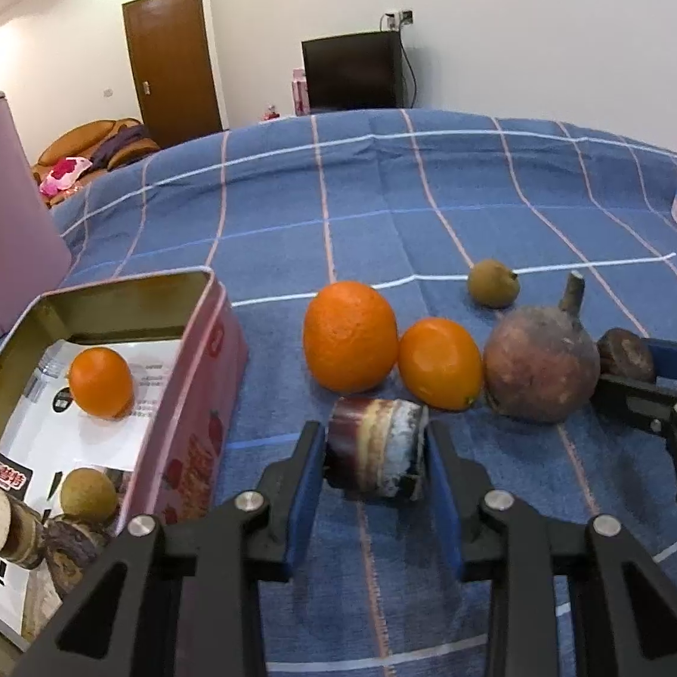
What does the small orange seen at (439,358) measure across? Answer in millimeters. 34 millimeters
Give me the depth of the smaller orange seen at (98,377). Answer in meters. 0.137 meters
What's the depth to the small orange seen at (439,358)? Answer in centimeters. 14.0 centimeters
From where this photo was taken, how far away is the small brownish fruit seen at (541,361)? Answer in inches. 4.8 inches
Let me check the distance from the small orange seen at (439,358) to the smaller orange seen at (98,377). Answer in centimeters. 15.7 centimeters
